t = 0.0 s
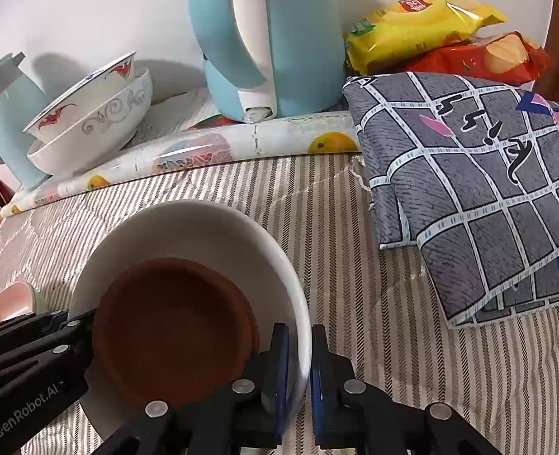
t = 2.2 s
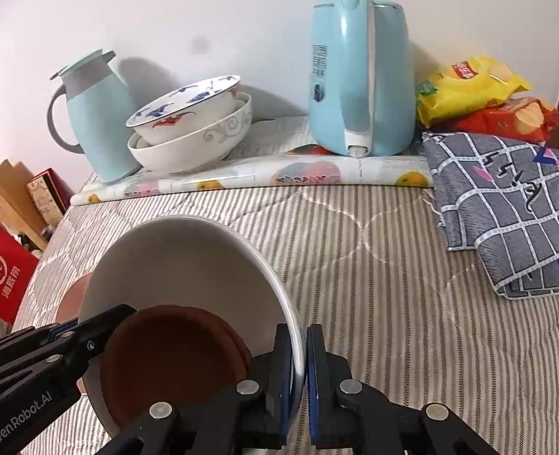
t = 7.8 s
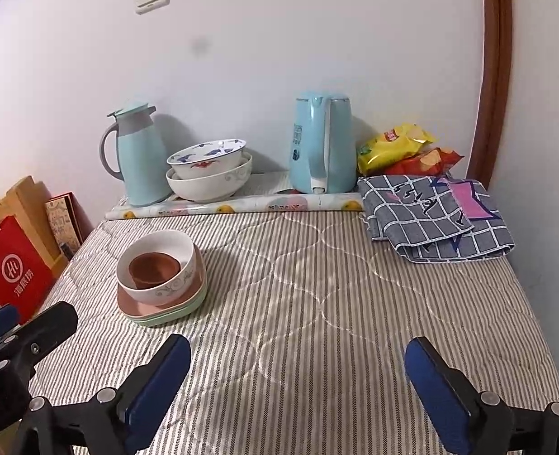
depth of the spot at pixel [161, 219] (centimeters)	58
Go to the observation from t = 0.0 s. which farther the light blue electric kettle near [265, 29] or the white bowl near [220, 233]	light blue electric kettle
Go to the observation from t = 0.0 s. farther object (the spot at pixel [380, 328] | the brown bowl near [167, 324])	spot at pixel [380, 328]
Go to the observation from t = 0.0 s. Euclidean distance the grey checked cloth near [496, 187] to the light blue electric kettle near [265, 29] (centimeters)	20
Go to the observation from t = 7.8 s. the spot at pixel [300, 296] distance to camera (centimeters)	37
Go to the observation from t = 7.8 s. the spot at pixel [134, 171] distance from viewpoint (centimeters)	58
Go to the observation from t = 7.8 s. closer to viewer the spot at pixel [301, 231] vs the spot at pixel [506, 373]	spot at pixel [506, 373]
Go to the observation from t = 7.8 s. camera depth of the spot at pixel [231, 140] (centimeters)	65
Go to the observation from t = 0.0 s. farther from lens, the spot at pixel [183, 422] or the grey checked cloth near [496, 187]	grey checked cloth near [496, 187]
